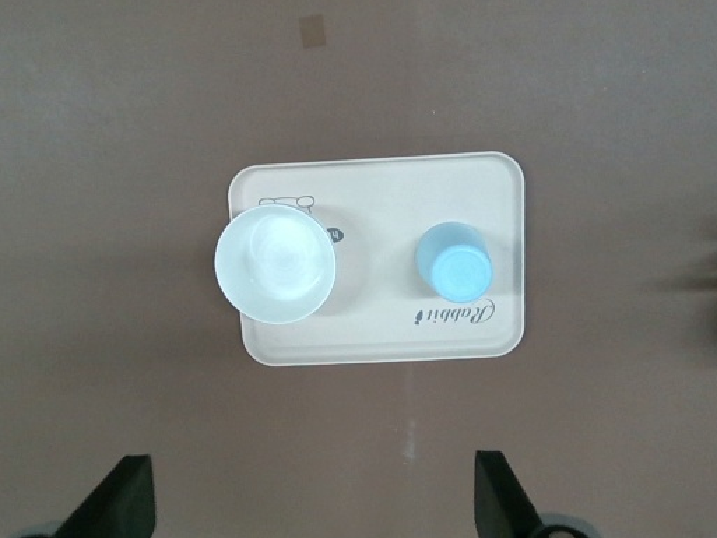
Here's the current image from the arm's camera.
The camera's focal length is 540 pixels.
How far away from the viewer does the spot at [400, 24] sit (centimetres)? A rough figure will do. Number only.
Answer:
53
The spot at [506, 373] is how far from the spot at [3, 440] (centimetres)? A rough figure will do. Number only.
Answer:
60
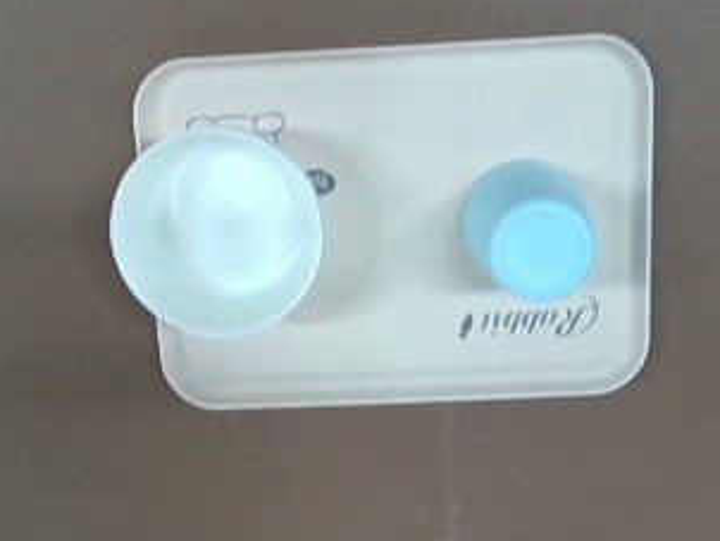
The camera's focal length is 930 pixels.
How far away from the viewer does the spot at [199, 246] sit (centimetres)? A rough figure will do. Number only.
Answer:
56
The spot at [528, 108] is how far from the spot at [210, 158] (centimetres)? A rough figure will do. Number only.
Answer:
19
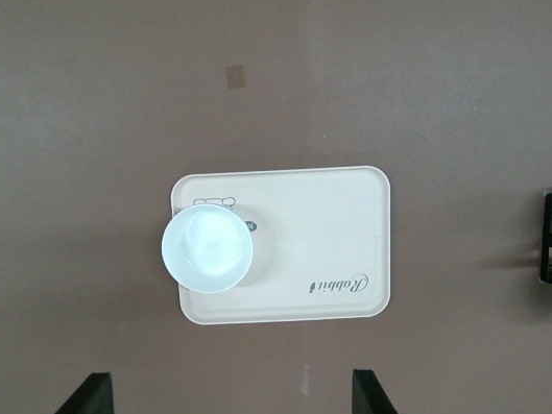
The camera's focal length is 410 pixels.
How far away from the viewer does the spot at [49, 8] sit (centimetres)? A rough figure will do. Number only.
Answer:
53
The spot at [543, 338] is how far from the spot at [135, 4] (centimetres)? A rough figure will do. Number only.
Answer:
75
